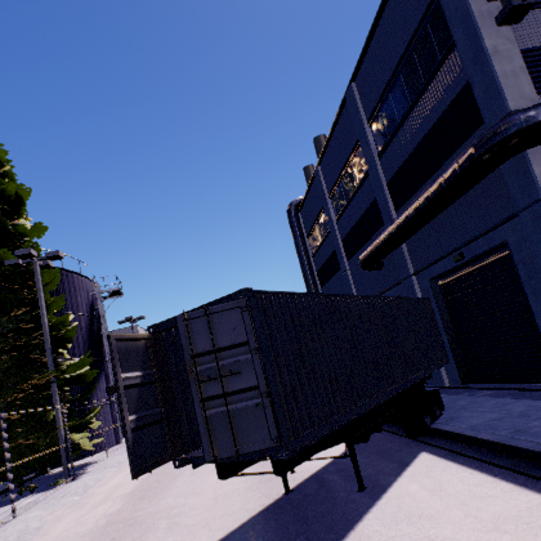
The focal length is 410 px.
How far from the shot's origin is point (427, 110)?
15.7 meters

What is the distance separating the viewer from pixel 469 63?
1288 cm

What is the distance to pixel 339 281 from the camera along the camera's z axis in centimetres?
2957

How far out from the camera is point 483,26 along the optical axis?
40.5 ft

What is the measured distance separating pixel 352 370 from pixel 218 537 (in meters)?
3.86

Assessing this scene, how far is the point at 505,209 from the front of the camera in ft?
41.7

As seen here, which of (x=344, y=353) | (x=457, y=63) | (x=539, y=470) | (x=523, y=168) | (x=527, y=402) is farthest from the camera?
(x=457, y=63)

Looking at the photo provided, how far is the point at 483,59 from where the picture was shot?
12306 millimetres

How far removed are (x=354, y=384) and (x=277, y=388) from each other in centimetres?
259

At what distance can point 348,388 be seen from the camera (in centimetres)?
771

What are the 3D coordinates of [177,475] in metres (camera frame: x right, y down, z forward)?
(-3.03, 6.70, 12.80)

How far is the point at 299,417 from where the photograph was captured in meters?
6.05

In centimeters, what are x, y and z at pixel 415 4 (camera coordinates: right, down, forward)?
(502, -917, 1529)

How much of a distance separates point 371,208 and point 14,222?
18807 millimetres

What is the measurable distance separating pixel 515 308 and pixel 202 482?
36.4 ft

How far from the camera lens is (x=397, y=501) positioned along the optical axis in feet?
21.6

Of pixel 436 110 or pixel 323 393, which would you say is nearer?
pixel 323 393

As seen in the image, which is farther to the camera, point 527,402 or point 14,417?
point 14,417

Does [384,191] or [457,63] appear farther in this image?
[384,191]

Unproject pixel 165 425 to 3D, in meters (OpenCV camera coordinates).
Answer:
(-1.73, 2.58, 6.57)

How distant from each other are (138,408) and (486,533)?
16.3 feet

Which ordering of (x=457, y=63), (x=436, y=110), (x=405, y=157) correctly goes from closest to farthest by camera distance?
(x=457, y=63) < (x=436, y=110) < (x=405, y=157)

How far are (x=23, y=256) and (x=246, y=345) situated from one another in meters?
16.3
